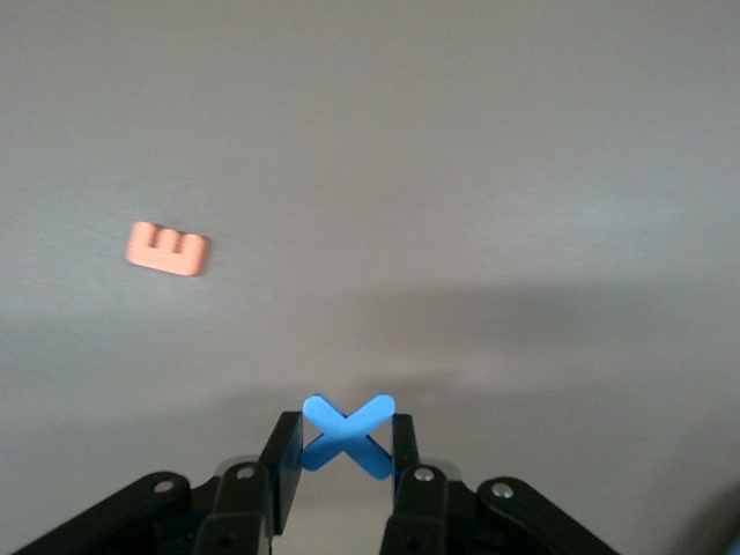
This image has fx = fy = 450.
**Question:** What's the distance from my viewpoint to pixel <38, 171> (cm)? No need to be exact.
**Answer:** Maybe 21 cm.

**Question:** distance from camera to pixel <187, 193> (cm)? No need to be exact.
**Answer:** That's 22 cm.

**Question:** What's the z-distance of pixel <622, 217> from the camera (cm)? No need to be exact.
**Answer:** I'd say 23 cm.

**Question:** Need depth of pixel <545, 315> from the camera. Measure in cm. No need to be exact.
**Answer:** Maybe 23 cm.

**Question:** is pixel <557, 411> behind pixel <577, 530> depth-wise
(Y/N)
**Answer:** Y

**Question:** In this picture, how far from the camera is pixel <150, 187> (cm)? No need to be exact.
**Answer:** About 22 cm from the camera.

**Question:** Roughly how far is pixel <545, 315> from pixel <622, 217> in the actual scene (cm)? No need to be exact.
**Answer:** approx 6 cm

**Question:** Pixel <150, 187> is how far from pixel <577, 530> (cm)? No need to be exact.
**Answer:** Close to 22 cm.

